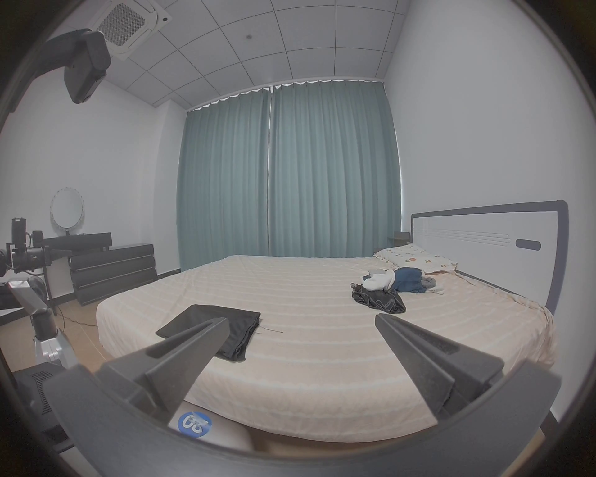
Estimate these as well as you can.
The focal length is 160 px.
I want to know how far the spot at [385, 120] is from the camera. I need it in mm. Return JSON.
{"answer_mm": 1670}

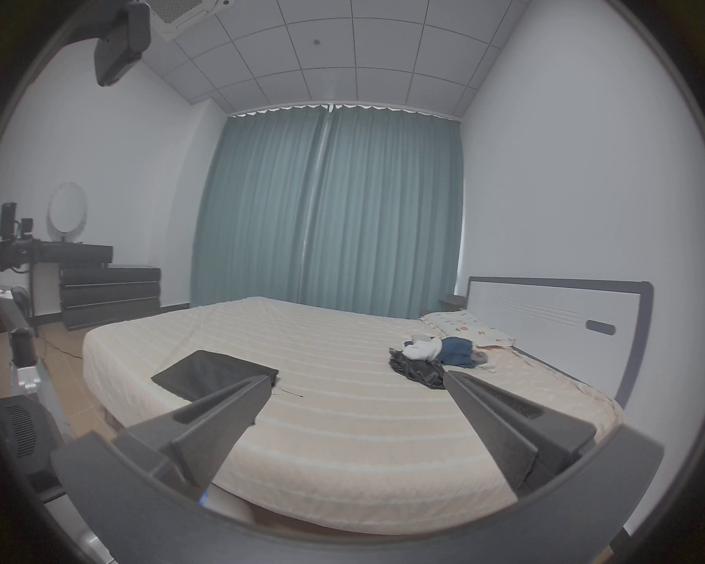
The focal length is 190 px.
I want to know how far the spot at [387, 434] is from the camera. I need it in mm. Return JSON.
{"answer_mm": 354}

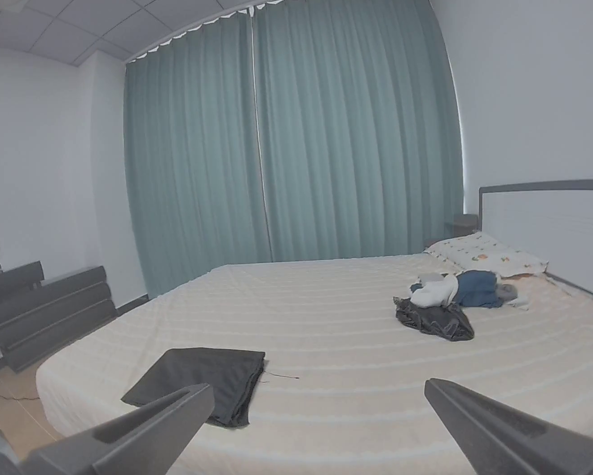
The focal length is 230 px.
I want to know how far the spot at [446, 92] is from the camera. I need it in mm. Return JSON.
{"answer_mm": 1582}

